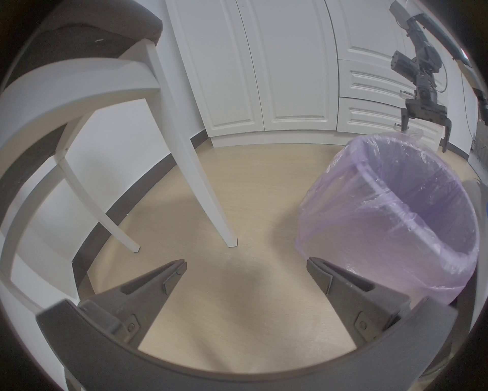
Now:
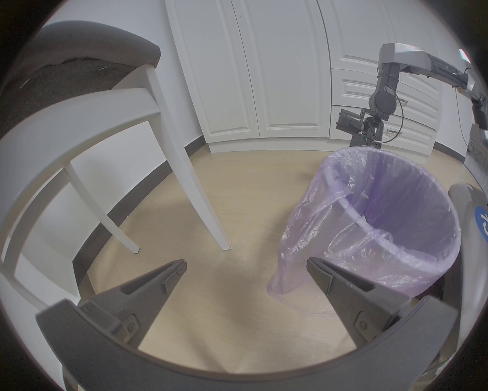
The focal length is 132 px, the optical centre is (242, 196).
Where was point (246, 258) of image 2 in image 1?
[254, 258]
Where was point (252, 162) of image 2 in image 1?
[257, 156]
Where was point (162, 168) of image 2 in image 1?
[164, 163]
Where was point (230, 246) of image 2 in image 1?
[237, 243]
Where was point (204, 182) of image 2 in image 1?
[208, 177]
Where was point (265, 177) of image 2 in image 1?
[271, 171]
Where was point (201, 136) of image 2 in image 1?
[203, 130]
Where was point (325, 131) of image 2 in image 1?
[332, 124]
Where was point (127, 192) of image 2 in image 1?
[127, 189]
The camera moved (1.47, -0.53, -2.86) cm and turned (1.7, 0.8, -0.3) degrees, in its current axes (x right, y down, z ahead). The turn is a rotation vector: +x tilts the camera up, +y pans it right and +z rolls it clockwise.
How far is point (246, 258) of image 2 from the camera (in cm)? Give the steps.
Same point in image 1: (254, 258)
Lens distortion: small
Without the rotation = (254, 258) rotated by (-1.7, -0.8, 0.3) degrees = (252, 263)
Parallax in x = 252 − 246 = 6 px, too small to triangulate
Depth ≈ 32.3 cm
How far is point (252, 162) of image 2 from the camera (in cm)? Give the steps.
Same point in image 1: (257, 156)
Lens distortion: small
Without the rotation = (257, 156) rotated by (-1.7, -0.8, 0.3) degrees = (255, 160)
Parallax in x = 255 − 252 = 3 px, too small to triangulate
Depth ≈ 71.2 cm
